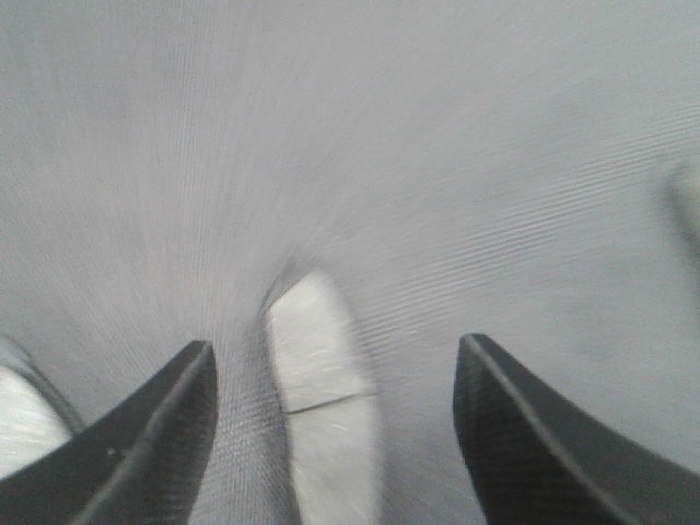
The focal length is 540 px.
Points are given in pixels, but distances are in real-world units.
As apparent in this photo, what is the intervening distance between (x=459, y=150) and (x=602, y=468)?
0.701ft

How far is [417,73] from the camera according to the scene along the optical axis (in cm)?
27.6

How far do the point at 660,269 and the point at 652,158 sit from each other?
0.198 ft

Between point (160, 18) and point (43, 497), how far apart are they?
9.57 inches

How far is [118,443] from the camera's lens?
76 mm

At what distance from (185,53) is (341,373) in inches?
6.54

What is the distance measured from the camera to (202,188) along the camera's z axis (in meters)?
0.244

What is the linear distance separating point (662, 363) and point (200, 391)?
0.240 meters

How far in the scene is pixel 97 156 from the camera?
239mm

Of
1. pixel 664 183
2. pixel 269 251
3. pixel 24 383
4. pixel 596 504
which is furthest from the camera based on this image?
pixel 664 183

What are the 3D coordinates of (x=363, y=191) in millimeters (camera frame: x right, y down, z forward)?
(11, -24, 256)

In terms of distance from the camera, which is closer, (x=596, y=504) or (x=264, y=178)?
(x=596, y=504)

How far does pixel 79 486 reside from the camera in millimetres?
67

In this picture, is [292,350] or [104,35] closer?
[292,350]

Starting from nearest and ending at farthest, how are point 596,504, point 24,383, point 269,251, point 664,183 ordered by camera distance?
point 596,504 < point 24,383 < point 269,251 < point 664,183

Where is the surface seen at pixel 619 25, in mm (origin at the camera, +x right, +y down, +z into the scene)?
(156, -121, 305)

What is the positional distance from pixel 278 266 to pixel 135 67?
0.115 m

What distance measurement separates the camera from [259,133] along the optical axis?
0.254 metres

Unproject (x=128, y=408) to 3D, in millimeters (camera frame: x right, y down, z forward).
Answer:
(-34, 27, 87)

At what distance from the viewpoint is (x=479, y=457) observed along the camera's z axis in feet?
0.343

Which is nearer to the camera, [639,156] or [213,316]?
[213,316]

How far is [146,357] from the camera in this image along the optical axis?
0.735 feet

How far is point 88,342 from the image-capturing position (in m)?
0.222
